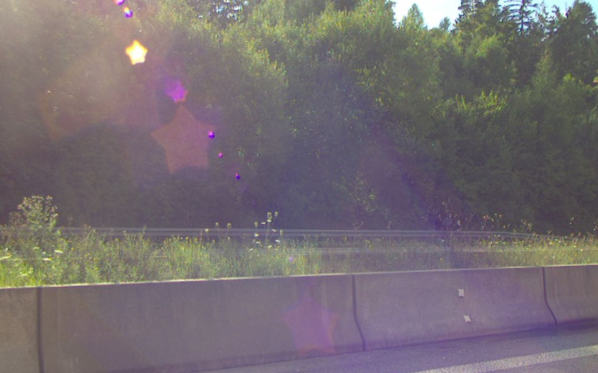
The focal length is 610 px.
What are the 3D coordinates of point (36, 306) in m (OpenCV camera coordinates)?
(-2.31, 1.02, 5.23)

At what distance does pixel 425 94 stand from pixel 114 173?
1951 centimetres

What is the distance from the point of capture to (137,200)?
28011 mm

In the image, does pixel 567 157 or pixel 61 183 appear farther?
pixel 567 157

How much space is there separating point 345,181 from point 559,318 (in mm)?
26945

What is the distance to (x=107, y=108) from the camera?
2643 centimetres

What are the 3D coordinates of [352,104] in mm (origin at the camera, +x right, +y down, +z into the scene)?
(2830, -4249, 33374)

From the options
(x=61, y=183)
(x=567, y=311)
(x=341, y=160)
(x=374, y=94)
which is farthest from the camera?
(x=374, y=94)

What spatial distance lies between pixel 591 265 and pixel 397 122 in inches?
1011

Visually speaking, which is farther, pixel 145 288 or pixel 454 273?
pixel 454 273

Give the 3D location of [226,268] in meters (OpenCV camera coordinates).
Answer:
(-0.81, 0.88, 6.74)

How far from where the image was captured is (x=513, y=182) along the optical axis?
4437 cm

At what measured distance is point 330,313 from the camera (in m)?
6.98

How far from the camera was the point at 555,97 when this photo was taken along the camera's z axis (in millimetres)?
46174

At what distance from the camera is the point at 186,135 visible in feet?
93.3

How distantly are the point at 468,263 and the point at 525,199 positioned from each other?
38.3 meters

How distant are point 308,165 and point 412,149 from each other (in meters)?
6.01

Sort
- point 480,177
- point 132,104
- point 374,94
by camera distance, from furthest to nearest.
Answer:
point 480,177, point 374,94, point 132,104

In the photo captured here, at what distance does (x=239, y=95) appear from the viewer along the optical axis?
30.1 meters

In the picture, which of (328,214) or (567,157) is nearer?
(328,214)

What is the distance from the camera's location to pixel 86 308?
547 centimetres

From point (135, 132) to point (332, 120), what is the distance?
10.4 meters

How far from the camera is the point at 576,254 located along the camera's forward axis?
33.4ft
